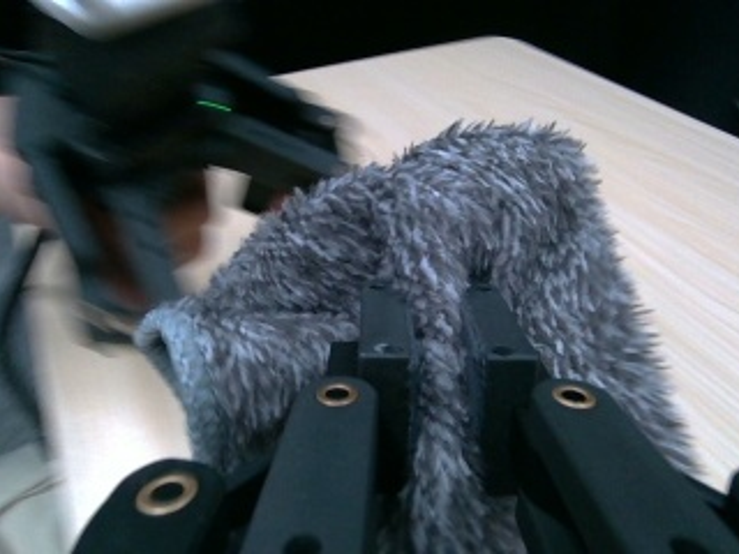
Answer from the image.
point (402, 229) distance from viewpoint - 3.8 inches
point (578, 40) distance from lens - 56.0 inches
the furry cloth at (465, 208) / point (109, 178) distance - 4.3 inches
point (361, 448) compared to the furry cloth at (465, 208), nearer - point (361, 448)
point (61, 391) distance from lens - 10.0 inches
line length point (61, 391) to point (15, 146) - 6.1 inches
